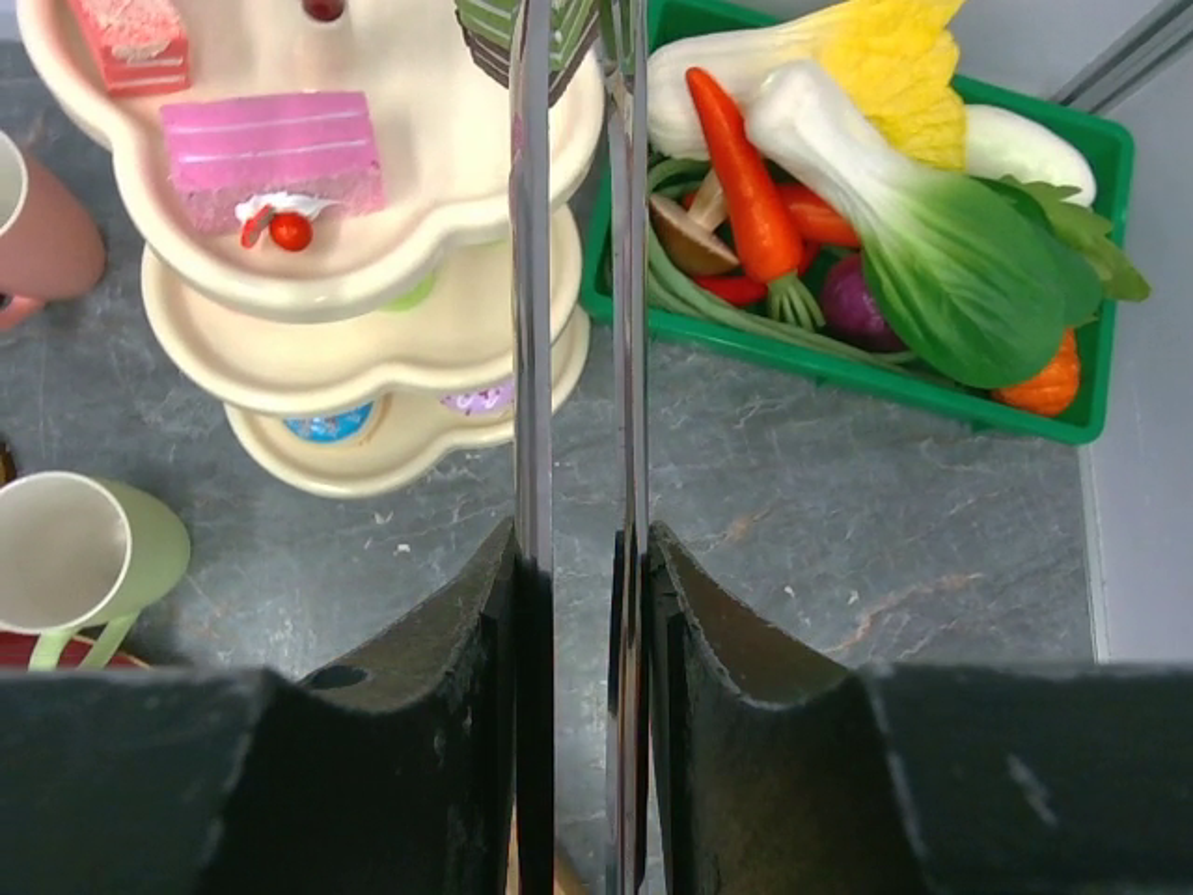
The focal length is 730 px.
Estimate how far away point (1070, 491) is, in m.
0.550
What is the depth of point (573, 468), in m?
0.510
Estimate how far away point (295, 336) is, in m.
0.366
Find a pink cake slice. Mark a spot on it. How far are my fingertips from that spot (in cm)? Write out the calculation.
Where the fingertips would meet: at (582, 536), depth ≈ 14.9 cm
Pink cake slice: at (308, 144), depth ≈ 23.8 cm
Ahead = object depth − fingertip depth = 23.8 − 14.9 = 8.9 cm
Right of the fingertips ≈ -9.1 cm
Down from the fingertips ≈ -11.8 cm
Straight-line distance = √(ahead² + right² + down²) = √(8.9² + (-9.1)² + (-11.8)²) = 17.4 cm
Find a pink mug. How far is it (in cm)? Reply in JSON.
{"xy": [51, 247], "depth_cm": 42.9}
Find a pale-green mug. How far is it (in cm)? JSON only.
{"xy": [94, 549], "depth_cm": 45.8}
